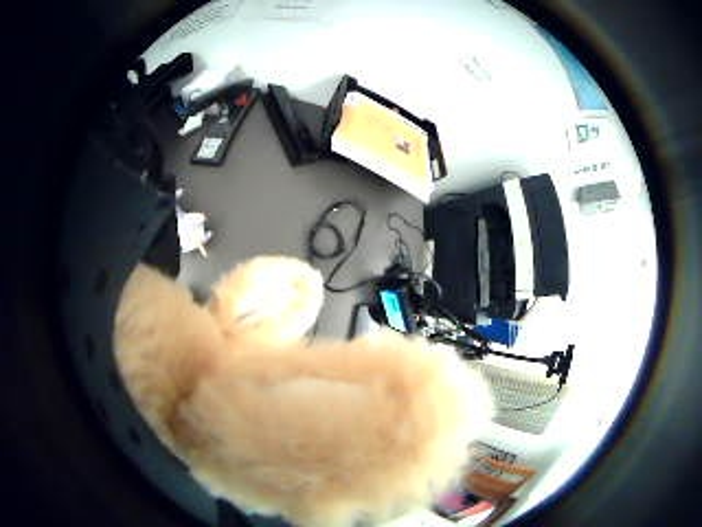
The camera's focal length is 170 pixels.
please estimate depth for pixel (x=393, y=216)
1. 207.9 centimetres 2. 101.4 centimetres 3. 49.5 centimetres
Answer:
3
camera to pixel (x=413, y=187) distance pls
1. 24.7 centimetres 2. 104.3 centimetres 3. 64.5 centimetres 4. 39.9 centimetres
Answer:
4
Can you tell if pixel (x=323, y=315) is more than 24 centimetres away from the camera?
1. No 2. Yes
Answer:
2
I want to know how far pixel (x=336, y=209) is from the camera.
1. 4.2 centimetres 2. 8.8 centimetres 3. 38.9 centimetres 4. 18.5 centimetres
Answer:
3
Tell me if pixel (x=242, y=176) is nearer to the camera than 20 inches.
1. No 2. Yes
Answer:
2
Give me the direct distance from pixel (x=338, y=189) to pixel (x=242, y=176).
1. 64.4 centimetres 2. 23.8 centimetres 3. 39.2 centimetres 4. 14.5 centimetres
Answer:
2
